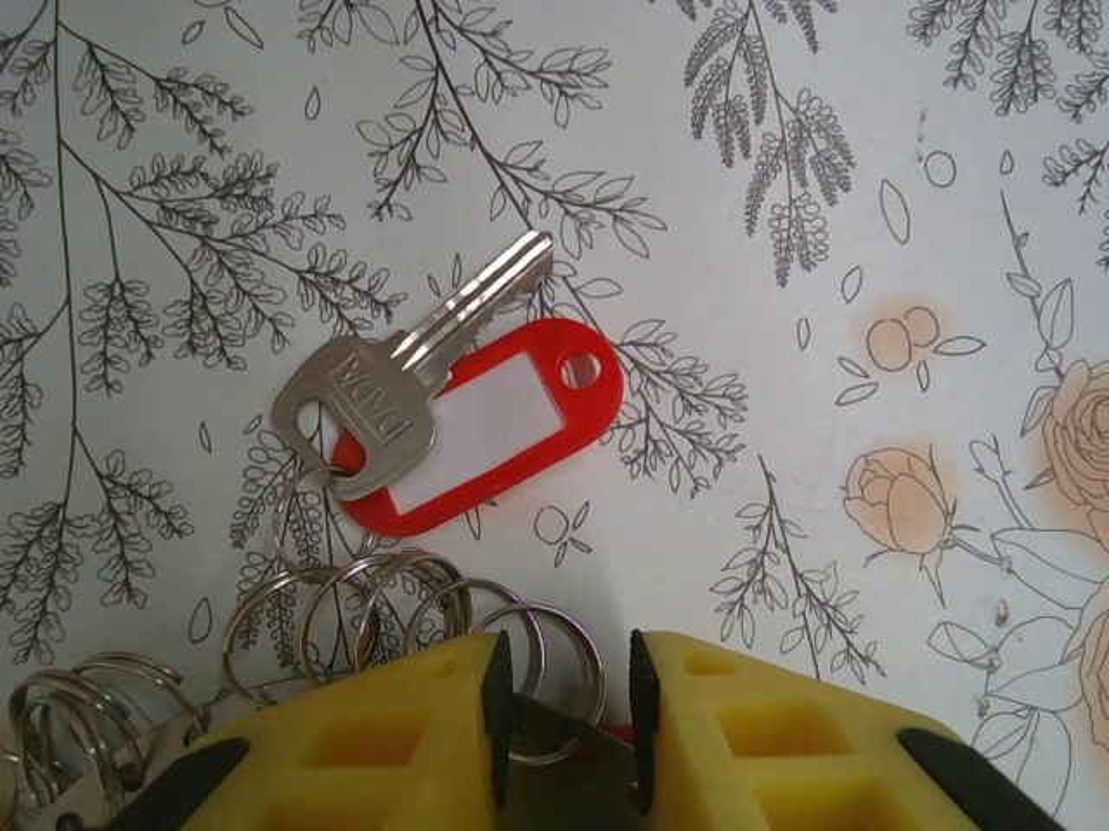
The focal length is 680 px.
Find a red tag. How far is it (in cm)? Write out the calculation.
Location: (532, 397)
Opposite edges: (452, 380), (511, 486)
Size in pixels = √((511 - 452)² + (486 - 380)²) = 121 px
Actual size ≈ 2.0 cm
Distance = focal length × actual size / size in pixels = 680 × 2.0 / 121 = 11.2 cm
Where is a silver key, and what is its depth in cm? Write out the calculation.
Location: (378, 388)
Opposite edges: (310, 463), (541, 233)
Size in pixels = √((541 - 310)² + (463 - 233)²) = 326 px
Actual size ≈ 5.3 cm
Distance = focal length × actual size / size in pixels = 680 × 5.3 / 326 = 11.1 cm
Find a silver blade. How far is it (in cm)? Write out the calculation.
Location: (437, 341)
Opposite edges: (415, 370), (546, 232)
Size in pixels = √((546 - 415)² + (370 - 232)²) = 190 px
Actual size ≈ 3.2 cm
Distance = focal length × actual size / size in pixels = 680 × 3.2 / 190 = 11.5 cm
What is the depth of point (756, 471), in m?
0.11
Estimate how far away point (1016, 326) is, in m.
0.11
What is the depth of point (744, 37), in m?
0.12
